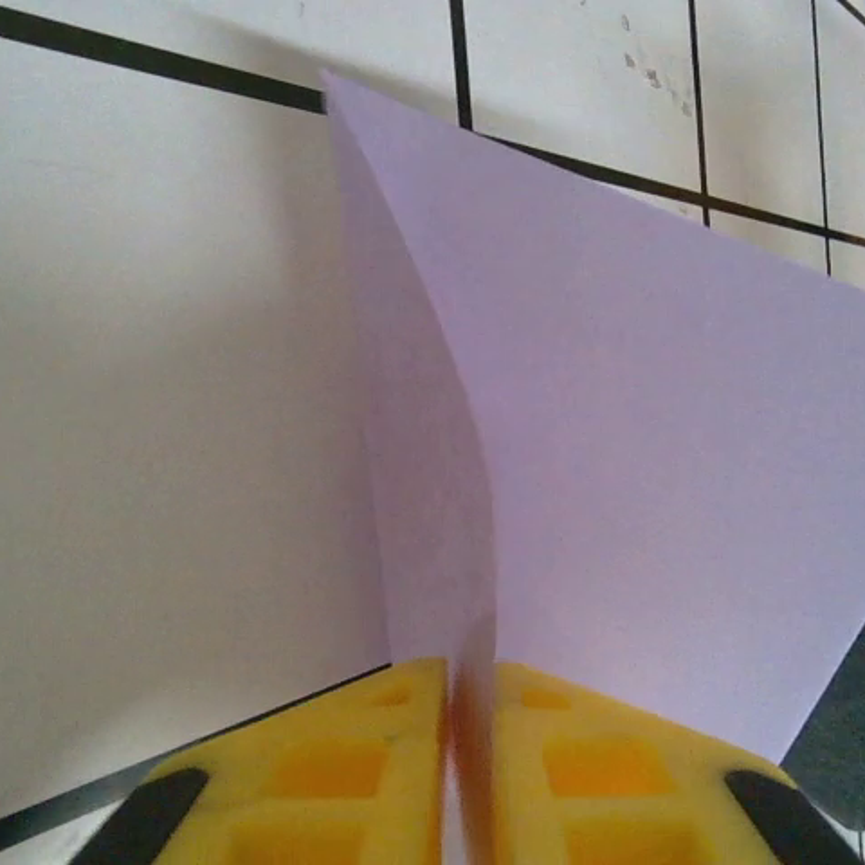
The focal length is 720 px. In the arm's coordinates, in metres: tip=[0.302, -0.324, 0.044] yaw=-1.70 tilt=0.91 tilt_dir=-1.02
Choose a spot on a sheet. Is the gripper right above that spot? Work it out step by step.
Sheet: pixel (691, 453)
Spot straight below the gripper: (317, 651)
Error right in the picture ≈ 0.046 m
Error up in the picture ≈ 0.033 m
Picture right, in the arm's axes = (cos(yaw), sin(yaw)) = (cos(-1.70), sin(-1.70)) = (-0.129, -0.992)
Picture up, in the arm's axes = (-sin(yaw), cos(yaw)) = (0.992, -0.129)
Move = error right × picture right + error up × picture up = 0.046 × (-0.129, -0.992) + 0.033 × (0.992, -0.129) = (0.027, -0.050) m
New position = tip + move = (0.302, -0.324) + (0.027, -0.050) = (0.329, -0.374) m
Length of the move = √(0.027² + (-0.050)²) = 0.057 m
Lined up (within 0.02 m)? 0.057 ≥ 0.02, so no
